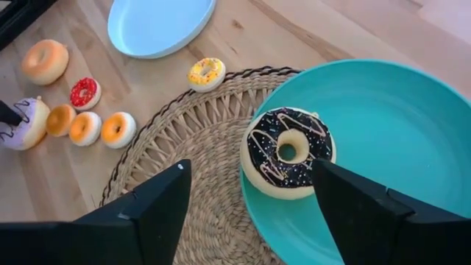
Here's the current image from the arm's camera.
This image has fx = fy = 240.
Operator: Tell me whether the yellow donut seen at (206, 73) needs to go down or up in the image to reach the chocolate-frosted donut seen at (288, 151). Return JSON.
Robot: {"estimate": "down"}
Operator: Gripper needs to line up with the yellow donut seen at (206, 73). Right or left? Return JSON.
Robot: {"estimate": "left"}
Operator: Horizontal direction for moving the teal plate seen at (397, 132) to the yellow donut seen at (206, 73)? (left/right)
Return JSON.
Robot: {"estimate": "left"}
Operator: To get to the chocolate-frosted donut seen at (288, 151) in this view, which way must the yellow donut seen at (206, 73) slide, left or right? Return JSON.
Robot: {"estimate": "right"}
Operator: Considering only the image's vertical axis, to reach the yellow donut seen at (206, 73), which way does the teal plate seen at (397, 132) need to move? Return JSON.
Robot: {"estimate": "up"}
